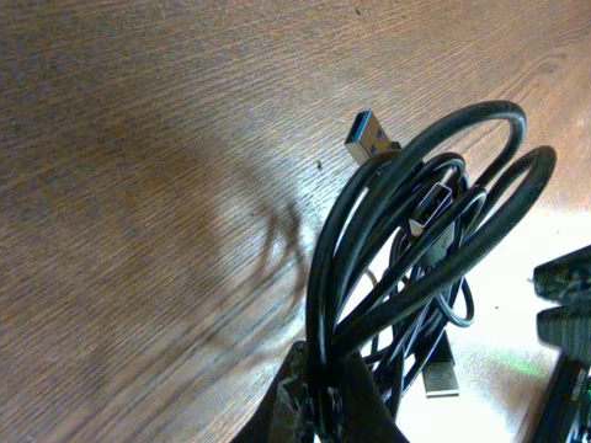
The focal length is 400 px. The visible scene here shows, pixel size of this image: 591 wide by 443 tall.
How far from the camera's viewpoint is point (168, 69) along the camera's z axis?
0.145 m

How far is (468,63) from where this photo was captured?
0.277 m

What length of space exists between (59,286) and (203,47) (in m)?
0.096

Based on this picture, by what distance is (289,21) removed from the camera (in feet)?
0.581

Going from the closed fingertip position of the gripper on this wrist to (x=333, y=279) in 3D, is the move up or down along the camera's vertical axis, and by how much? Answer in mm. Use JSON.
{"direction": "up", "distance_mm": 19}

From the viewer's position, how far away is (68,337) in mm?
129

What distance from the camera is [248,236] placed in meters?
0.168

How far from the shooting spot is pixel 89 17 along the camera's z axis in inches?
5.10

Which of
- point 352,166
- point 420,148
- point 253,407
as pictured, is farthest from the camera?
point 352,166

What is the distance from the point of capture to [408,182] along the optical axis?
0.120 metres

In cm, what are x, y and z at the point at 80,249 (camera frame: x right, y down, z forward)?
(-6.6, 0.9, 13.0)

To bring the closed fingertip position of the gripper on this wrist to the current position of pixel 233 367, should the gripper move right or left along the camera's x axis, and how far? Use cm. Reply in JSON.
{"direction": "left", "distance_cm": 3.3}

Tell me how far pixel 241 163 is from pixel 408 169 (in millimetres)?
76

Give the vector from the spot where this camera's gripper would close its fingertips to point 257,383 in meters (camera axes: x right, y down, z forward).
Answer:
(-0.024, 0.036, 0.079)

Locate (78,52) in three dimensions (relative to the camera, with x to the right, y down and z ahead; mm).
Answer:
(-66, -52, 128)

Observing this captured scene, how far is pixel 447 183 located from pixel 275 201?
0.074 m

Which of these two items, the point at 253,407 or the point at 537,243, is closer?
the point at 253,407

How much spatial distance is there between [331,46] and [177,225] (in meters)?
0.114

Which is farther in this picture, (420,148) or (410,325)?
(410,325)

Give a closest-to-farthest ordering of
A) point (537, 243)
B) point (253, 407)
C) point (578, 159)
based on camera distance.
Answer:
point (253, 407), point (537, 243), point (578, 159)

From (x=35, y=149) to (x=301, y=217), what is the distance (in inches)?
4.00

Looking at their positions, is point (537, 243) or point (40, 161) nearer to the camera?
point (40, 161)

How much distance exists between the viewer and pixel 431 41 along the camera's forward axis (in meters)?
0.247

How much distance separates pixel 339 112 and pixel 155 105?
9.0cm

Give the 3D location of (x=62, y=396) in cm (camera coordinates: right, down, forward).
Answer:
(-7.1, 5.4, 12.8)

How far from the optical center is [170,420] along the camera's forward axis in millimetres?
150

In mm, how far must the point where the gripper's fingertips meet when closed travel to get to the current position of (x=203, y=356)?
78
